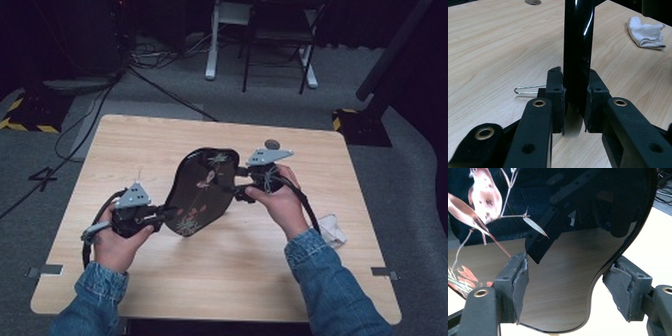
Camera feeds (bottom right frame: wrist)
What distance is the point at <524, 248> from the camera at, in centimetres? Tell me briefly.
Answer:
The point at <524, 248> is at a depth of 9.8 cm.
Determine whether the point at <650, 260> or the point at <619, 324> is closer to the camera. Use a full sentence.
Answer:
Between the point at <650, 260> and the point at <619, 324>, the one more in the foreground is the point at <619, 324>.
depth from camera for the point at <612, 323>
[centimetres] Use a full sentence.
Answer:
Looking through the camera, the point at <612, 323> is about 20.0 cm away.
